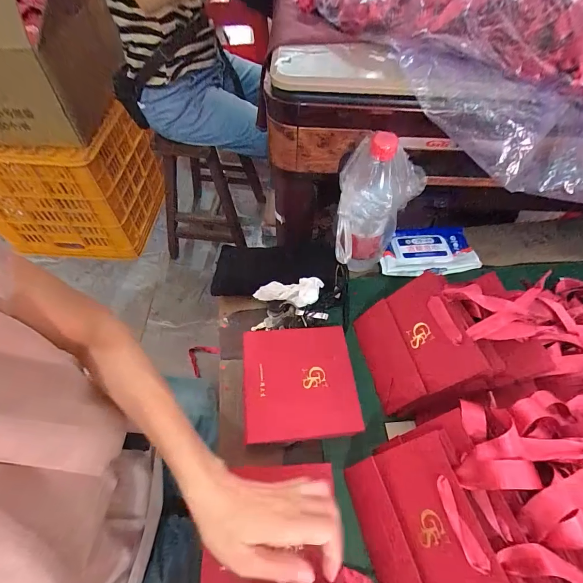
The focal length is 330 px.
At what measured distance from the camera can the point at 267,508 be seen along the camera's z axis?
292mm

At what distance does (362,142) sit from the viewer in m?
0.416

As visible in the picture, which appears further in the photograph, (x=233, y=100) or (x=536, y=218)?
(x=233, y=100)

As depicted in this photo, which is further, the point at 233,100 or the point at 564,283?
the point at 233,100

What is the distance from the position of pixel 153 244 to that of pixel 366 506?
1131 millimetres

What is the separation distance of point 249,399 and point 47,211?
99.8cm

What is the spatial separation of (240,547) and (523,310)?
384mm

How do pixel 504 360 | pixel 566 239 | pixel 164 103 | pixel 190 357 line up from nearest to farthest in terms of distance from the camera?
pixel 504 360, pixel 566 239, pixel 164 103, pixel 190 357

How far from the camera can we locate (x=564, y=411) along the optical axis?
315 millimetres

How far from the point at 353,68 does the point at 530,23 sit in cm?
18.8

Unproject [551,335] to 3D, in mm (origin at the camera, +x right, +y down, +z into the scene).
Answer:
(293, 49, 373)

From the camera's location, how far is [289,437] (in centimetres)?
38.2

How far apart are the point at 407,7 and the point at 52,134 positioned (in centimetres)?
89.0

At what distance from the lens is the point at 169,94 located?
0.754m

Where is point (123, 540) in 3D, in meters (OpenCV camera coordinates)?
(-0.184, 0.272, 0.362)

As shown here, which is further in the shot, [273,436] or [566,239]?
[566,239]

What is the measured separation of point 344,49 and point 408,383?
0.434 m

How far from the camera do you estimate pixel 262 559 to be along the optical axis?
27.3 centimetres

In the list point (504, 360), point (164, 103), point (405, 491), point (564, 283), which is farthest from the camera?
point (164, 103)

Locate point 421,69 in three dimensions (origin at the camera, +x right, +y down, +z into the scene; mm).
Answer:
(146, -251, 374)

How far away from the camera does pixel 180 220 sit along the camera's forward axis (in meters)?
1.051

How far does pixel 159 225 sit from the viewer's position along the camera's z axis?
1217 millimetres

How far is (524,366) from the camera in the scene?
0.365 metres
